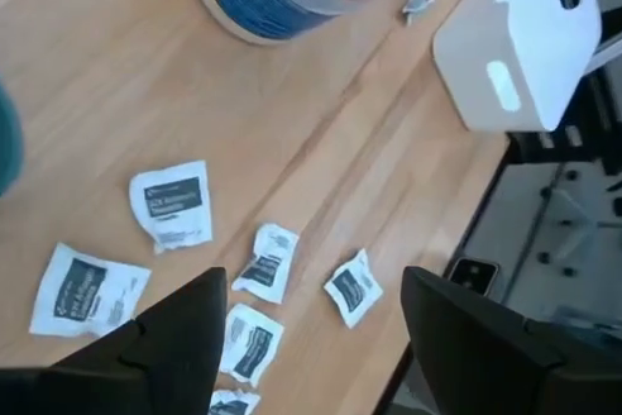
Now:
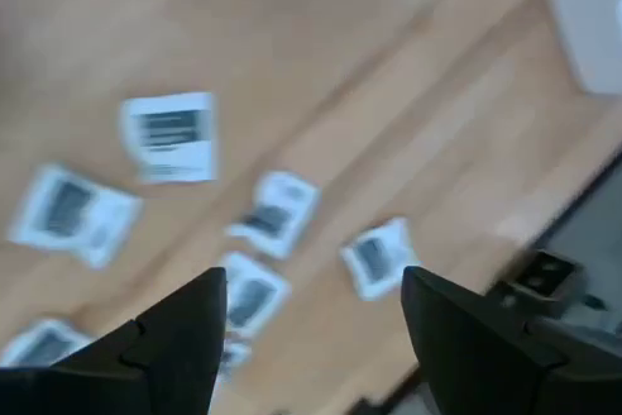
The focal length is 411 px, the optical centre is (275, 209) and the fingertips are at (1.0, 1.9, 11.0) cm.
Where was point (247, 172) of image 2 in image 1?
[240, 229]
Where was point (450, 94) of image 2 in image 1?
[381, 141]
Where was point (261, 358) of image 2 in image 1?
[269, 402]
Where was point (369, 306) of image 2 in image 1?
[350, 334]
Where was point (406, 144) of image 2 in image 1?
[357, 186]
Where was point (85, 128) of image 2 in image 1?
[93, 207]
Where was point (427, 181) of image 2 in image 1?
[376, 215]
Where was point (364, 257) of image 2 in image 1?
[341, 289]
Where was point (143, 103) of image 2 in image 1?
[148, 176]
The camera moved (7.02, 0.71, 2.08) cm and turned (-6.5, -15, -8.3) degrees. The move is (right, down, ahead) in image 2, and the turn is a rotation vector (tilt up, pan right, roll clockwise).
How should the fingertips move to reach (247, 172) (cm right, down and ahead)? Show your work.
Match in image 1: (240, 229)
Lens distortion: small
Without the rotation = (240, 229) rotated by (6.5, 15, 8.3) degrees = (349, 185)
Parallax in x = 349 - 247 = 102 px
Pixels from centre = 349 - 275 = 74 px
Depth = (focal length * move right - pixels from centre * move ahead) / parallax = (411 * 7.02 - 74 * 2.08) / 102 = (2885.22 - 153.92) / 102 = 2731.3 / 102 = 26.8 cm
Right of the camera = (x - centre x) * depth / focal length = (247 - 275) * 26.8 / 411 = -1.8 cm
Down from the camera = (y - centre y) * depth / focal length = (172 - 209) * 26.8 / 411 = -2.4 cm
Offset = (right, down, depth) - fingertips = (-1.8, -2.4, 26.8) - (1.0, 1.9, 11.0) = (-2.8, -4.3, 15.8) cm
Between the fingers? no
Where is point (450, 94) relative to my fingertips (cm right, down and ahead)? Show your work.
Match in image 1: (381, 141)
Lens distortion: small
Without the rotation = (381, 141) rotated by (6.5, 15, 8.3) degrees = (526, 108)
Parallax in x = 526 - 450 = 76 px
Pixels from centre = 526 - 275 = 251 px
Depth = (focal length * move right - pixels from centre * move ahead) / parallax = (411 * 7.02 - 251 * 2.08) / 76 = (2885.22 - 522.08) / 76 = 2363.14 / 76 = 31.1 cm
Right of the camera = (x - centre x) * depth / focal length = (450 - 275) * 31.1 / 411 = 13.2 cm
Down from the camera = (y - centre y) * depth / focal length = (94 - 209) * 31.1 / 411 = -8.7 cm
Offset = (right, down, depth) - fingertips = (13.2, -8.7, 31.1) - (1.0, 1.9, 11.0) = (12.2, -10.6, 20.1) cm
Between the fingers? no
